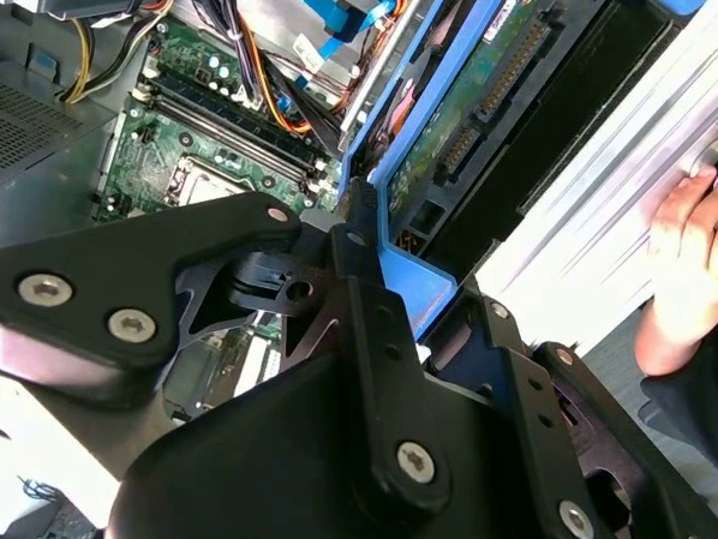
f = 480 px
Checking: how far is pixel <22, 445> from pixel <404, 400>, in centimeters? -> About 5.6 centimeters.
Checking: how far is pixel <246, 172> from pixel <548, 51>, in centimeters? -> About 33.1 centimeters.
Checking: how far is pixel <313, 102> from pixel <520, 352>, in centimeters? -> About 25.8 centimeters.
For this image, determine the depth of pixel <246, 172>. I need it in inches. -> About 16.0 inches.
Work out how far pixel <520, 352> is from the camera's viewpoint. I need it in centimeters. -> About 11.6 centimeters.
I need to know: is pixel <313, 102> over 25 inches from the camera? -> No.
